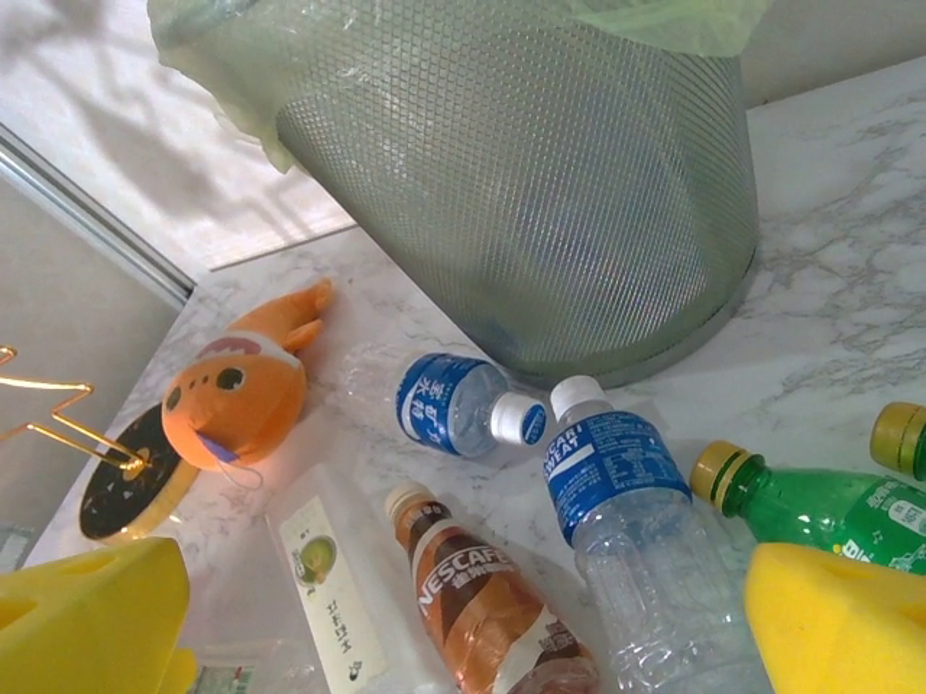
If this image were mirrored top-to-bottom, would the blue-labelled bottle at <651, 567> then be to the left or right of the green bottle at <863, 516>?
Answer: left
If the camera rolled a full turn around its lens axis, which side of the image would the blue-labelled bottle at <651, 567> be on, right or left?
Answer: right
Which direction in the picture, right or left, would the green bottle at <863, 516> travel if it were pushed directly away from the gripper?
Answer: right
